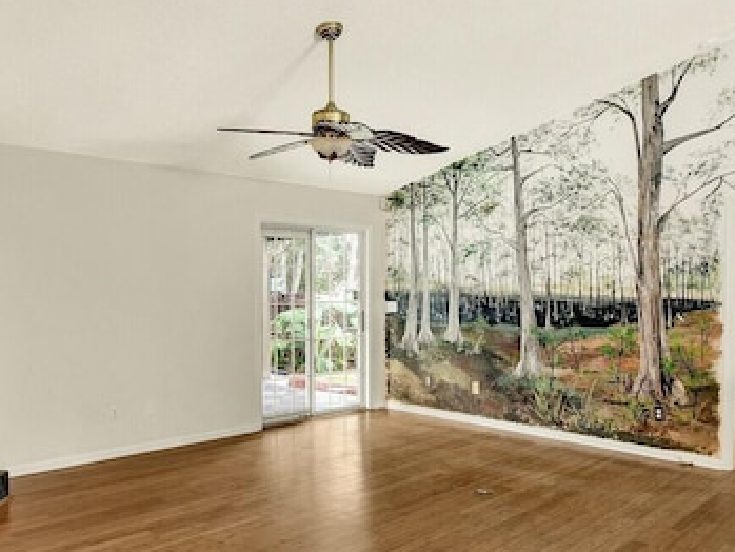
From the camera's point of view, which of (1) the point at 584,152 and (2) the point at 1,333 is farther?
(1) the point at 584,152

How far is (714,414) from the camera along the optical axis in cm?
507

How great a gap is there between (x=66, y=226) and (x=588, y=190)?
4.56 metres

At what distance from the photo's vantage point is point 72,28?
331 cm

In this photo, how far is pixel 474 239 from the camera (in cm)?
660

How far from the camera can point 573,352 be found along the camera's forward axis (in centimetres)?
587

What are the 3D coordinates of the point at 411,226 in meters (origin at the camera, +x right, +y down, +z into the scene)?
(0.51, -0.57, 7.18)

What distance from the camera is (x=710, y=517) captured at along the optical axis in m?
3.95

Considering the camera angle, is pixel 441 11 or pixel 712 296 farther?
pixel 712 296

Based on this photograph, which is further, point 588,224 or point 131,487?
point 588,224

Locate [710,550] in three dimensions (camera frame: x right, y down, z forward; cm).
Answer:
(190, 153, 343)

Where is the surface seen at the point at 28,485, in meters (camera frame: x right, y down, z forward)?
(-2.47, 1.53, 4.37)

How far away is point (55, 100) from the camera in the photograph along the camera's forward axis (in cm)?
403

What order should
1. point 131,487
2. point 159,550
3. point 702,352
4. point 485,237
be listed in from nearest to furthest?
point 159,550, point 131,487, point 702,352, point 485,237

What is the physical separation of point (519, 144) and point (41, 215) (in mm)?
4413

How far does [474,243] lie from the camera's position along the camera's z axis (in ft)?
21.6

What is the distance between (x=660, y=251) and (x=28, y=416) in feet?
17.4

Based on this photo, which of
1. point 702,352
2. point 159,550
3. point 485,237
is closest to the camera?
point 159,550

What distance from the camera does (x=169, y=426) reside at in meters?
5.44

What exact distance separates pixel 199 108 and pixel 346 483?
9.71ft

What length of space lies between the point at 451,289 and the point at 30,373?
13.8 ft

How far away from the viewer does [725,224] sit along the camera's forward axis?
16.5ft

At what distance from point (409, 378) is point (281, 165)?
2955mm
